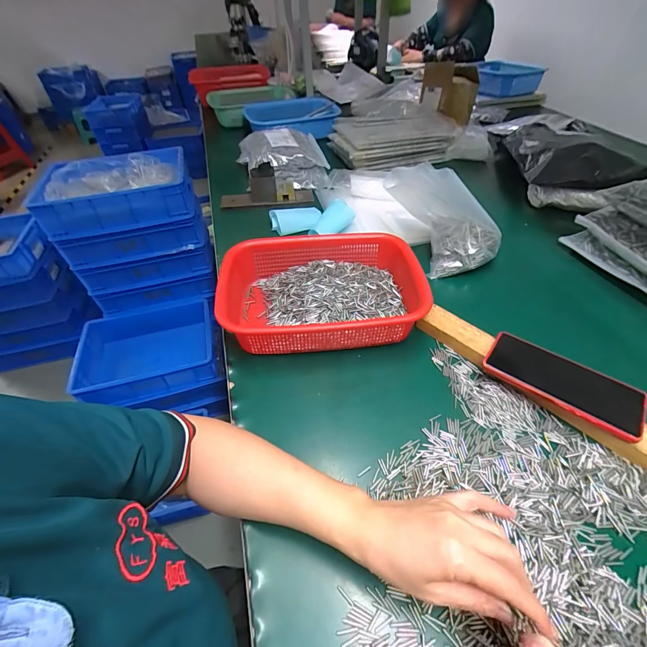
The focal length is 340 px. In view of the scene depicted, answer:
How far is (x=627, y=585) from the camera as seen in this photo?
28.9 centimetres

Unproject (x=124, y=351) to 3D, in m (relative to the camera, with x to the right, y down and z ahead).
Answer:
(-0.687, 0.098, 1.161)

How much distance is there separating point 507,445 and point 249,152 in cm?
86.7

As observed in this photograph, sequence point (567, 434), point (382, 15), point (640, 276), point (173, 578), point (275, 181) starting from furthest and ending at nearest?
point (382, 15), point (275, 181), point (640, 276), point (567, 434), point (173, 578)

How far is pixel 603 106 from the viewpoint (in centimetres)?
118.9

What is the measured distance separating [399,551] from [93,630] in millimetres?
187

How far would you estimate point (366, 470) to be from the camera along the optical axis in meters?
0.361

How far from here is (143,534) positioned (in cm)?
23.5

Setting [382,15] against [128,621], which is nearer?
[128,621]

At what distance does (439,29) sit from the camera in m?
1.660

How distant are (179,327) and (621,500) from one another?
4.054ft

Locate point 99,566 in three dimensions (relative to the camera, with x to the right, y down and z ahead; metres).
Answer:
(-0.131, 0.142, 0.196)

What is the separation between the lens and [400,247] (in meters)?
0.542

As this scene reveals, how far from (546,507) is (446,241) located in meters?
0.406

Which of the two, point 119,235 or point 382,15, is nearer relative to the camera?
point 119,235

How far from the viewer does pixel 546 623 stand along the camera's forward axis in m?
0.217

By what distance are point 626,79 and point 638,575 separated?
5.030ft

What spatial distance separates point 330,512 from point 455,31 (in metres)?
2.174

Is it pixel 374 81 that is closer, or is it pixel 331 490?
pixel 331 490

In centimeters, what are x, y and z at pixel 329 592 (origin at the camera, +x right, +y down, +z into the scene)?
(0.5, 23.6, 29.4)

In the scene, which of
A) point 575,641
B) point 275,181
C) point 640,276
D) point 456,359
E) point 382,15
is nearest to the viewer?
point 575,641

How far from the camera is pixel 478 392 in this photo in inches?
16.61

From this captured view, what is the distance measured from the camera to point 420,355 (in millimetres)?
472
